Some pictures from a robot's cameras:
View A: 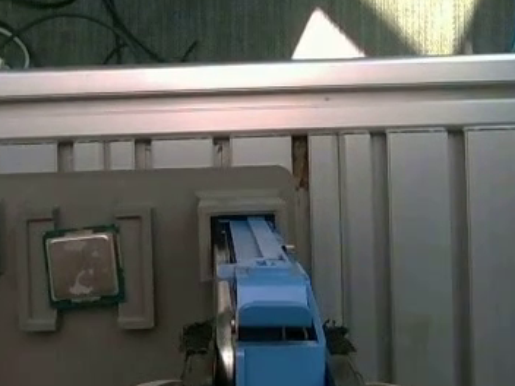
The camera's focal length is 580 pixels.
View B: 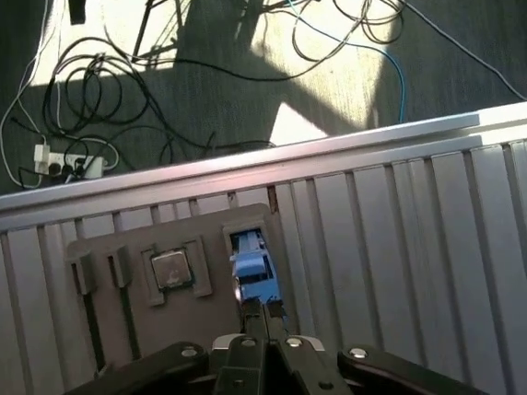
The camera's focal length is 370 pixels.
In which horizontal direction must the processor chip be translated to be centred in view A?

Right.

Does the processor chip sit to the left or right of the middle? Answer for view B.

Left.

